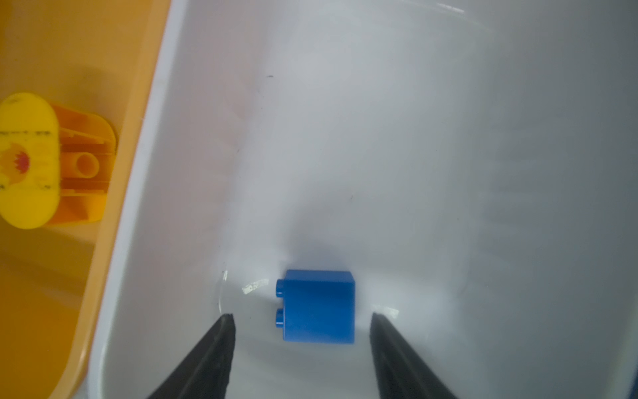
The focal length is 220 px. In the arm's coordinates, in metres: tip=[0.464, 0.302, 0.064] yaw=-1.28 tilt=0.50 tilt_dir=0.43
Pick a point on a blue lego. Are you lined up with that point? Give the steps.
Blue lego: pixel (315, 316)
Where the gripper would land: (303, 301)
Error right in the image ≈ 0.007 m
Error up in the image ≈ -0.008 m
Image right, in the arm's axes = (cos(yaw), sin(yaw)) = (cos(-1.28), sin(-1.28)) = (0.287, -0.958)
Image up, in the arm's axes = (-sin(yaw), cos(yaw)) = (0.958, 0.287)
Move = error right × image right + error up × image up = 0.007 × (0.287, -0.958) + (-0.008) × (0.958, 0.287) = (-0.006, -0.009) m
Goal = tip + move = (0.464, 0.302) + (-0.006, -0.009) = (0.458, 0.293) m
Length of the move = √((-0.006)² + (-0.009)²) = 0.011 m
Lined up (within 0.02 m)? 0.011 < 0.02, so yes
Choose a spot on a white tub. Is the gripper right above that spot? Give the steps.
White tub: pixel (406, 143)
Where the gripper would land: (303, 301)
Error right in the image ≈ 0.060 m
Error up in the image ≈ 0.081 m
Image right, in the arm's axes = (cos(yaw), sin(yaw)) = (cos(-1.28), sin(-1.28)) = (0.287, -0.958)
Image up, in the arm's axes = (-sin(yaw), cos(yaw)) = (0.958, 0.287)
Move = error right × image right + error up × image up = 0.060 × (0.287, -0.958) + 0.081 × (0.958, 0.287) = (0.095, -0.034) m
Goal = tip + move = (0.464, 0.302) + (0.095, -0.034) = (0.559, 0.268) m
Length of the move = √(0.095² + (-0.034)²) = 0.101 m
Lined up (within 0.02 m)? 0.101 ≥ 0.02, so no
